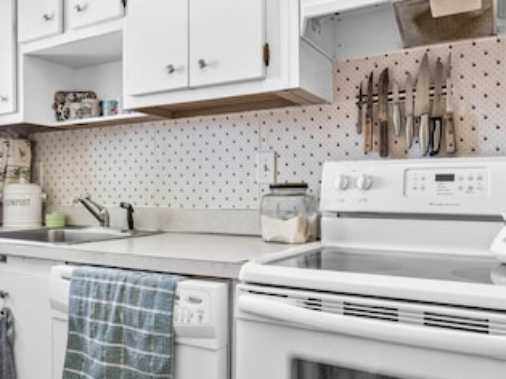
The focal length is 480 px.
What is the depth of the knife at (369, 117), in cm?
176.5
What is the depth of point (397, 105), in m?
1.727
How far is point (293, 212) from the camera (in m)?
1.658
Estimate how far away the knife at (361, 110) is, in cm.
178.9
